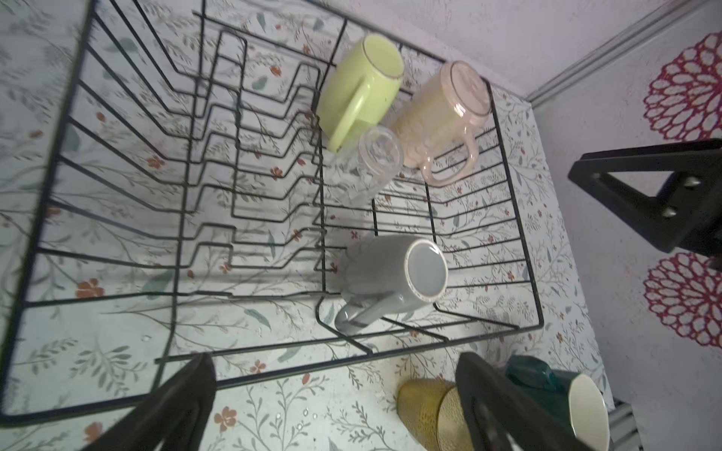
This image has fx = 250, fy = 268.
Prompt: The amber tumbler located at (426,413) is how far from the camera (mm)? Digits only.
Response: 261

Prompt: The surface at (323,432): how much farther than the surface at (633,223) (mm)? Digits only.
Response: 78

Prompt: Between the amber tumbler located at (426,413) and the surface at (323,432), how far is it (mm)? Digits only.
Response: 110

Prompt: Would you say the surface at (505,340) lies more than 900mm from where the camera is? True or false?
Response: False.

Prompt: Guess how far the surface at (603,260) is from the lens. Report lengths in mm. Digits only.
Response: 609

